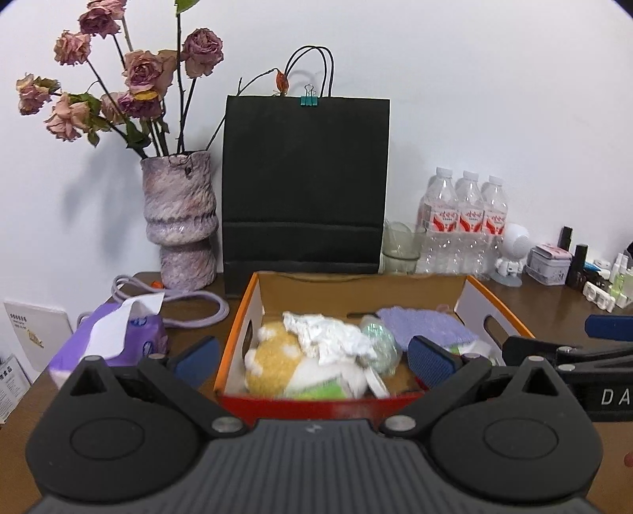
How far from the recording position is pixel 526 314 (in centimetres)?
44.6

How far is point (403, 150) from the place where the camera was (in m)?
0.525

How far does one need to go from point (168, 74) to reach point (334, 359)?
405mm

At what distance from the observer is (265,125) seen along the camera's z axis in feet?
1.344

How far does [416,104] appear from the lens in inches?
19.22

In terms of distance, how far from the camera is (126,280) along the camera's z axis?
1.581 ft

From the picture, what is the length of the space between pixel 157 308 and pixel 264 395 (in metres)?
0.153

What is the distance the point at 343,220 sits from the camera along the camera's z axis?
456mm

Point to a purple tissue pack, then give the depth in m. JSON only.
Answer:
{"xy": [114, 340], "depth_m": 0.221}

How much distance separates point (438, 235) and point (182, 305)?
484mm

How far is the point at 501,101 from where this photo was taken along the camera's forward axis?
47.5 cm

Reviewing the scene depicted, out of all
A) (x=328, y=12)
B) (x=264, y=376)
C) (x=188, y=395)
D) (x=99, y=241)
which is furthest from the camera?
(x=99, y=241)

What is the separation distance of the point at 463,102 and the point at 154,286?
71.5cm

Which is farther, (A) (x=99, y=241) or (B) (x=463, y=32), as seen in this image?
(A) (x=99, y=241)

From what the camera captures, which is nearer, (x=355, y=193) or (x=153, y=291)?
(x=355, y=193)

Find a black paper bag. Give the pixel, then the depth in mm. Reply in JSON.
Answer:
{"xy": [304, 186], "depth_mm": 440}

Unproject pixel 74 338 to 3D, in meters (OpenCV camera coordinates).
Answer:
(-0.263, 0.080, 0.237)

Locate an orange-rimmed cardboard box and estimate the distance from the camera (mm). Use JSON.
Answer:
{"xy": [240, 318], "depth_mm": 305}

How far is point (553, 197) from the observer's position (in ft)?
1.826

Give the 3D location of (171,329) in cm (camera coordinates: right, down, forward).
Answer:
(-21.1, 9.4, 39.3)
